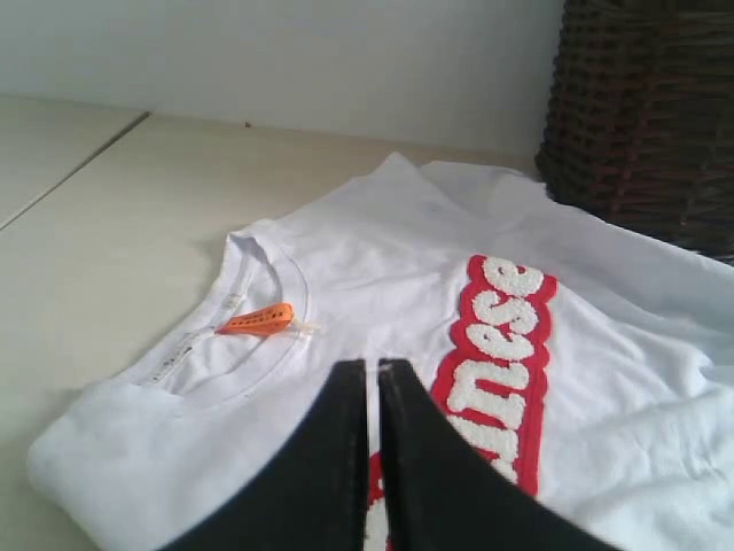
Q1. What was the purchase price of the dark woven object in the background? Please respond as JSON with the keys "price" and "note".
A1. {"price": null, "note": "The price cannot be determined from the photo."}

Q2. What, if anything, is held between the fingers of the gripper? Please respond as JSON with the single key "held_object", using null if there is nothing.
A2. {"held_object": null}

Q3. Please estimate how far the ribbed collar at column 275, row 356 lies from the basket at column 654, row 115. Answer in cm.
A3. 29.5 cm.

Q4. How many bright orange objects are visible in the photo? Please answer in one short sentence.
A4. There is one bright orange object visible.

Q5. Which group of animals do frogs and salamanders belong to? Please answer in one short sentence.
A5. Frogs and salamanders are amphibians.

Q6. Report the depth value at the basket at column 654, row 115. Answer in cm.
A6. 38.0 cm.

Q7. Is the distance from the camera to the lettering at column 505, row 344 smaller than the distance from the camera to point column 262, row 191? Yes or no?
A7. Yes.

